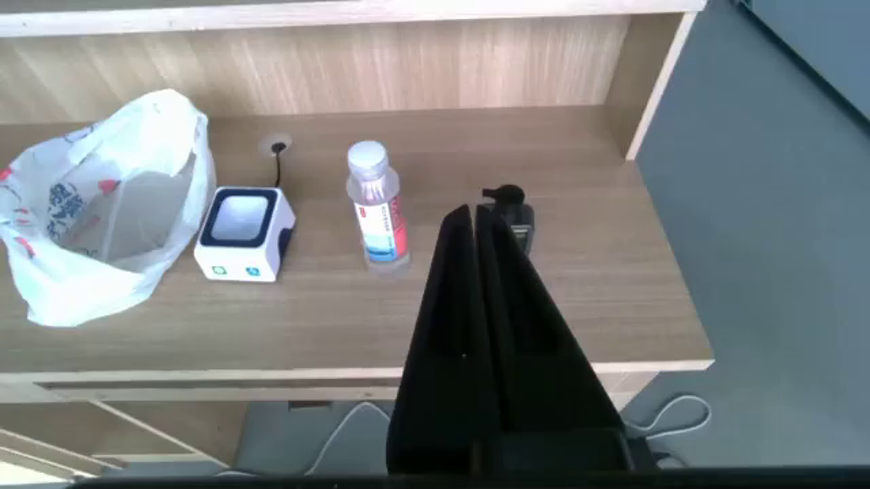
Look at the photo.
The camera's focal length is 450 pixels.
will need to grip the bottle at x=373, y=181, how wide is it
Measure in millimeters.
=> 48 millimeters
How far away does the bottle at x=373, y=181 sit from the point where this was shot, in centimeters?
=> 45 centimeters
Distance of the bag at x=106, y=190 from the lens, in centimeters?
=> 68 centimeters
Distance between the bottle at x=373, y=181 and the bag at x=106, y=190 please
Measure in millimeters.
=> 503 millimeters
